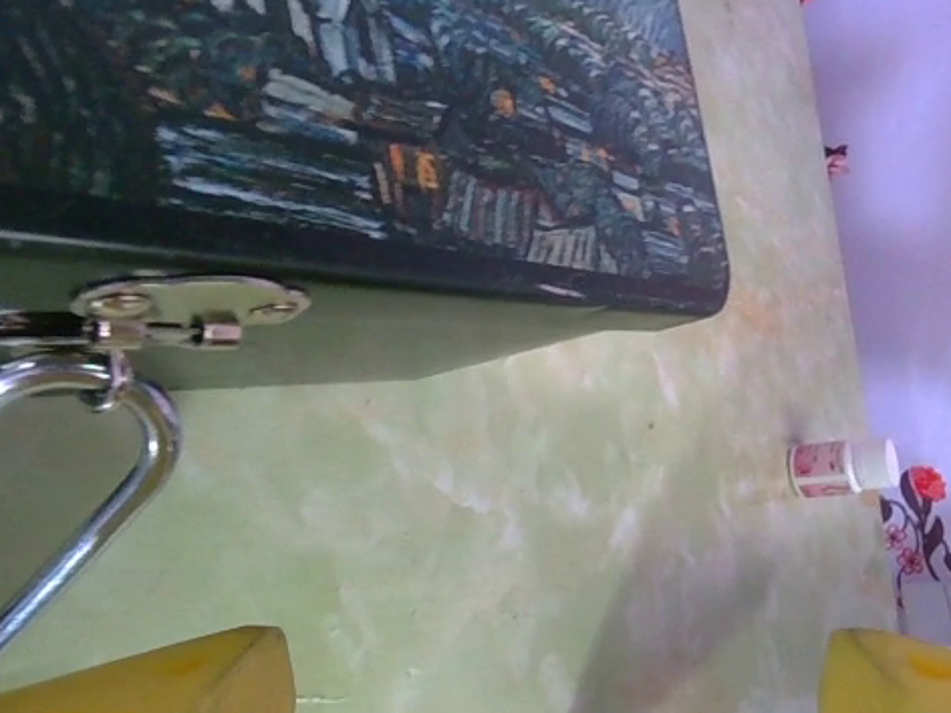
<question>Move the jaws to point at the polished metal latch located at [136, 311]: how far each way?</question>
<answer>left: 1.5 in, then up: 1.7 in</answer>
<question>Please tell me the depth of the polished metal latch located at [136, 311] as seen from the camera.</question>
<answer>2.8 in</answer>
